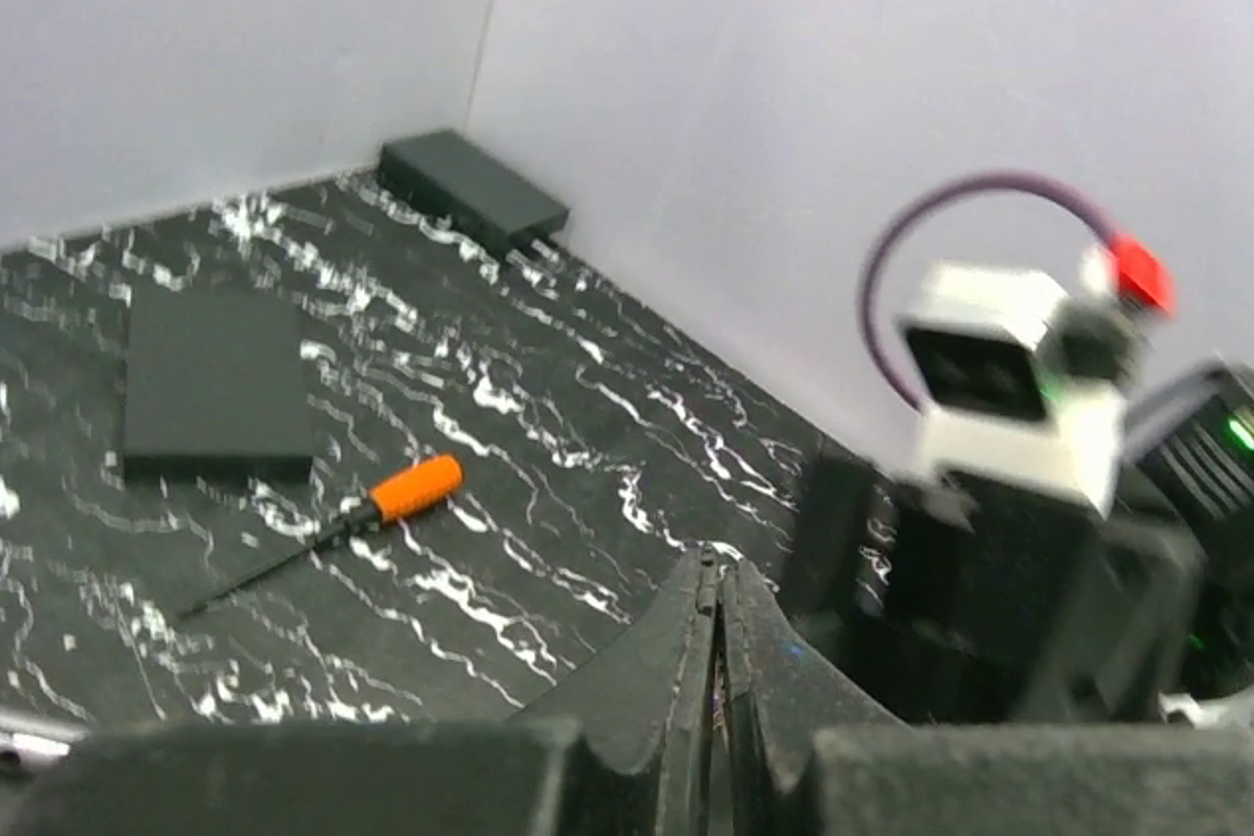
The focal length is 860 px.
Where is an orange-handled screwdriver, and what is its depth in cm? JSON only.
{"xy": [411, 492], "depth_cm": 55.1}
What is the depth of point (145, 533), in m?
0.479
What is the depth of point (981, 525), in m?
0.248
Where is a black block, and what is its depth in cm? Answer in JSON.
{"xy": [446, 177], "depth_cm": 82.6}
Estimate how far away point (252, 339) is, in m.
0.578
